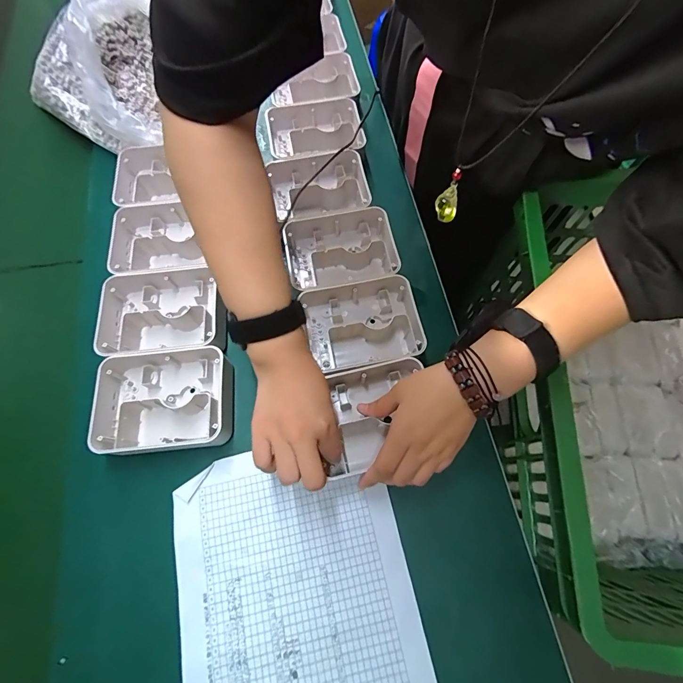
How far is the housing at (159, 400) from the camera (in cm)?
37.7
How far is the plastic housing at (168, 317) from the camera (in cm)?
41.1
